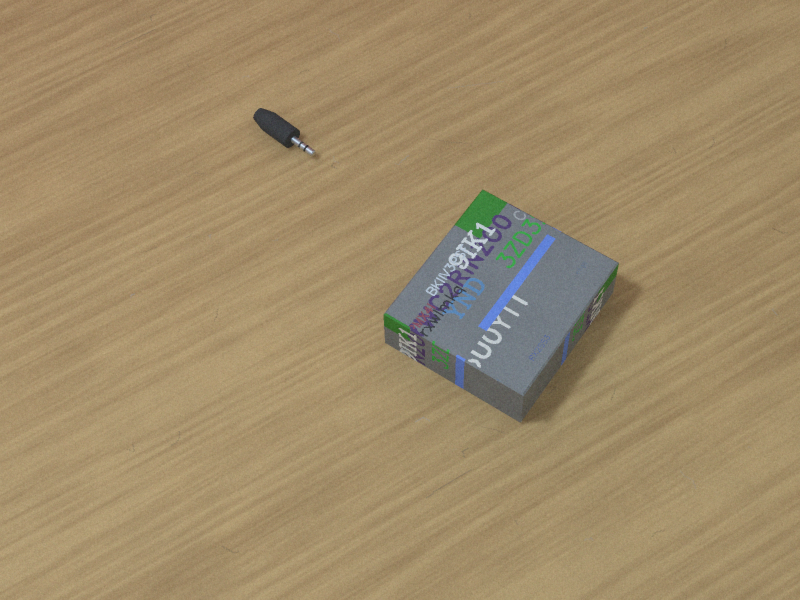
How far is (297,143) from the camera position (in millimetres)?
716

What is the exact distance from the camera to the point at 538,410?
648mm

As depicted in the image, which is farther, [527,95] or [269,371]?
[527,95]

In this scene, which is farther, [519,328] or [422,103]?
[422,103]

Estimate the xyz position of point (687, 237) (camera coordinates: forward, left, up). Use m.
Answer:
(0.692, -0.132, 0.029)

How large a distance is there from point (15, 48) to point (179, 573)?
11.68 inches

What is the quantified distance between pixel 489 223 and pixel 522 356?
0.07m

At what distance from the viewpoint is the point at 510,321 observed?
0.64 m

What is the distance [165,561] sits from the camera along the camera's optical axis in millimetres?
616

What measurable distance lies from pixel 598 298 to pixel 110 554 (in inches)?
9.20

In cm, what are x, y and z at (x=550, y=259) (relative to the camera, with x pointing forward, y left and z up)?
(65.6, -6.6, 1.8)

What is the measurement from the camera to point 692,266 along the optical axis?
684 mm

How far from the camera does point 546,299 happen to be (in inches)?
25.42

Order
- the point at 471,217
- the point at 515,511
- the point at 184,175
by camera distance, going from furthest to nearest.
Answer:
1. the point at 184,175
2. the point at 471,217
3. the point at 515,511

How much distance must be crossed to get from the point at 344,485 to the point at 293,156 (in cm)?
17.3

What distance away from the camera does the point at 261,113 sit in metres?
0.72

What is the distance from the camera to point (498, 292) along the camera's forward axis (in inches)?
25.51
